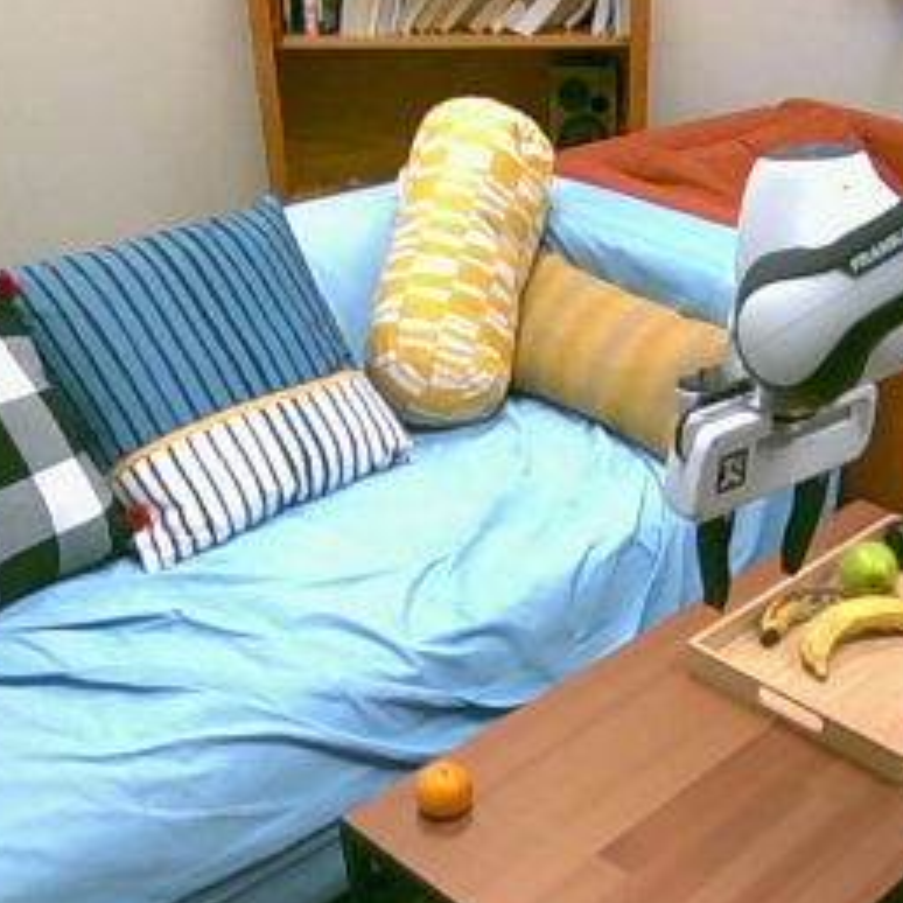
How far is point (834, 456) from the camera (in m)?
1.09
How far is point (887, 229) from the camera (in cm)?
78.3
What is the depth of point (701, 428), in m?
0.98
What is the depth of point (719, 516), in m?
1.04
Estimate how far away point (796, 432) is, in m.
1.05
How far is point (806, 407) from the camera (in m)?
0.87
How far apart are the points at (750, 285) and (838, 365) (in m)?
0.08
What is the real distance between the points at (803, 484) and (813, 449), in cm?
4.2
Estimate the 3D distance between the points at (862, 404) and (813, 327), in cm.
26.1
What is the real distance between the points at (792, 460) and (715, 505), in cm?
8.1
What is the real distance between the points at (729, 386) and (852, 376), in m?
0.16
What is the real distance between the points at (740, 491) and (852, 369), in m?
0.20
